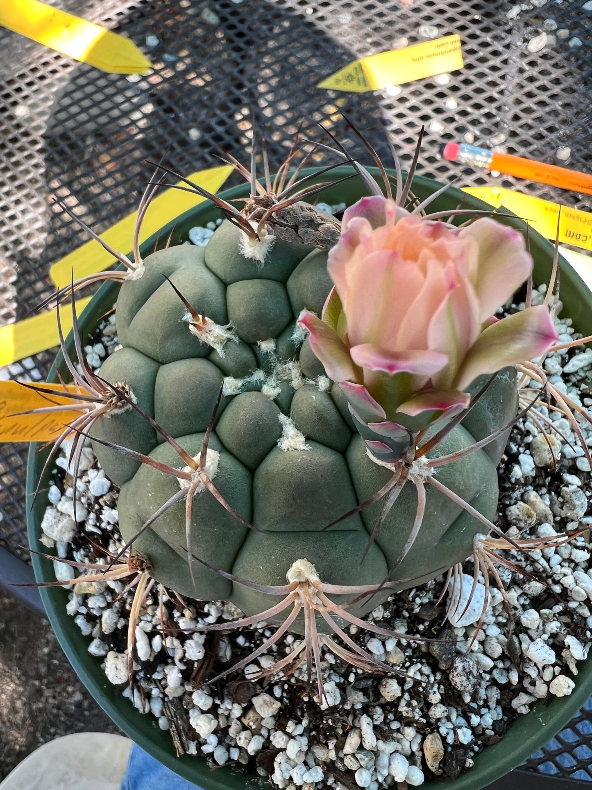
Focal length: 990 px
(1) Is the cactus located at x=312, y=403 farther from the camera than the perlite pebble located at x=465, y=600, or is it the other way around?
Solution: The perlite pebble
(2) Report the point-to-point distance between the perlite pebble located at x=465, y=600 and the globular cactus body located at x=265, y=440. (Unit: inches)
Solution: About 4.8 inches
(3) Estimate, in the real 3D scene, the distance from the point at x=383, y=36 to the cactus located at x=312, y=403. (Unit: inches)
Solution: About 11.4 inches
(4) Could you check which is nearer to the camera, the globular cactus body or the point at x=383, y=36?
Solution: The globular cactus body
